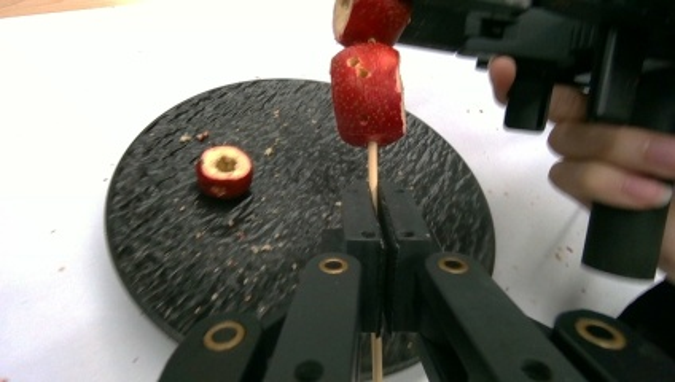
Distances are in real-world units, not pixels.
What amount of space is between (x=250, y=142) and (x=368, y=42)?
0.151m

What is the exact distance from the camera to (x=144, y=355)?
0.470 ft

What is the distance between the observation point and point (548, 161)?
11.53 inches

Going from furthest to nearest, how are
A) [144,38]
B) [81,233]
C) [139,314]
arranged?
[144,38]
[81,233]
[139,314]

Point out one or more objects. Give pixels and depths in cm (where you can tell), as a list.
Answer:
- thin wooden skewer (371, 163)
- round black plate (279, 198): 20.1 cm

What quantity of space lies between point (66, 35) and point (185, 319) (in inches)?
11.30

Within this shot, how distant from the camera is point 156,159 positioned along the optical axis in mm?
190

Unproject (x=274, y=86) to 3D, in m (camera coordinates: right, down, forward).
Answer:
(-0.047, -0.077, 0.254)

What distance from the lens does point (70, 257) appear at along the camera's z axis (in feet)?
0.540

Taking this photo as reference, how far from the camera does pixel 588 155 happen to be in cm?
13.5

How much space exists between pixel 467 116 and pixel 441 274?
0.926ft

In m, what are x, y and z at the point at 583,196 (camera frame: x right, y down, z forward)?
(0.100, 0.002, 0.139)

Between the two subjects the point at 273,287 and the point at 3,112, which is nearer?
the point at 273,287

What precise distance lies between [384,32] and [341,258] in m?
0.059

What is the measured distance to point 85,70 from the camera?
0.259m

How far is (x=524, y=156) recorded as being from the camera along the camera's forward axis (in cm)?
29.1

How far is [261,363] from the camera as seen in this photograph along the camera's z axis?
57 millimetres

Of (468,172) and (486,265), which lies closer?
(486,265)
